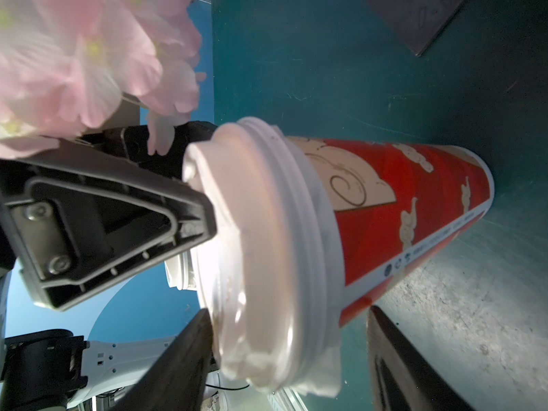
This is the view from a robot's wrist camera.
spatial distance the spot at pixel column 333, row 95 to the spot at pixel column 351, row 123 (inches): 1.6
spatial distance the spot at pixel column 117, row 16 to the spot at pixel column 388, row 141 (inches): 8.0
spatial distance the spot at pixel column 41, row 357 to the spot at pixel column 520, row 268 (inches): 20.0
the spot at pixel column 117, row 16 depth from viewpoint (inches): 2.8
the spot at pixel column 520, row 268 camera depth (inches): 5.6
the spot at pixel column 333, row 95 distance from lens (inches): 10.0
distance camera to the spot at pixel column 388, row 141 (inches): 8.1
